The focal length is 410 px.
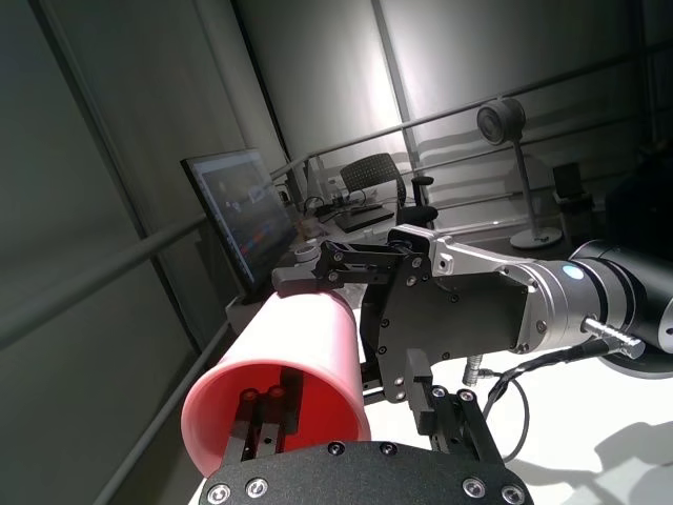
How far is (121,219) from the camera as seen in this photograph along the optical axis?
1.267 m

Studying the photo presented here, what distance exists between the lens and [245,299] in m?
1.340

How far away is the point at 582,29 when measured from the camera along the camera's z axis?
2910 millimetres

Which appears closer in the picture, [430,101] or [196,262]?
[196,262]

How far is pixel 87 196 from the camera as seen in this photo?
1.154 meters

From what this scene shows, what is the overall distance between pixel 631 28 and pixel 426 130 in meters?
1.521

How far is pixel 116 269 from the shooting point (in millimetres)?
876

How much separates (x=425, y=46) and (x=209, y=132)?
78.93 inches

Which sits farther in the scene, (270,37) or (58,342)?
(270,37)

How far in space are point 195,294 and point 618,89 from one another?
10.745 feet

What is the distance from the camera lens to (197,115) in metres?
2.003

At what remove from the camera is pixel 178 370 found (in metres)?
1.344

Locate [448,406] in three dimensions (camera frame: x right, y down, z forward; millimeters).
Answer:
(42, 56, 148)

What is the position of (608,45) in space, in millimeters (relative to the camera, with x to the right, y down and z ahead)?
(1959, -1466, 2904)

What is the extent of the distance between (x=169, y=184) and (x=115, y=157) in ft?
1.003

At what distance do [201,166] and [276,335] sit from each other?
976mm

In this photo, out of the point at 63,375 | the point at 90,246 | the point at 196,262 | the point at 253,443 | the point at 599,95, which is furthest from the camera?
the point at 599,95

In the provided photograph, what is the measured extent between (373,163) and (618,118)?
1853 mm

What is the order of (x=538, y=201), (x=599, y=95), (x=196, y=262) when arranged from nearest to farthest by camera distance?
(x=196, y=262), (x=599, y=95), (x=538, y=201)

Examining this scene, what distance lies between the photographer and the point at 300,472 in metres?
0.103

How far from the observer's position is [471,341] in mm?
246

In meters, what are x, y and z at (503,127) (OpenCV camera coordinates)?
(1.036, -0.755, 2.497)

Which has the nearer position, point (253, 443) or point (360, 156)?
point (253, 443)
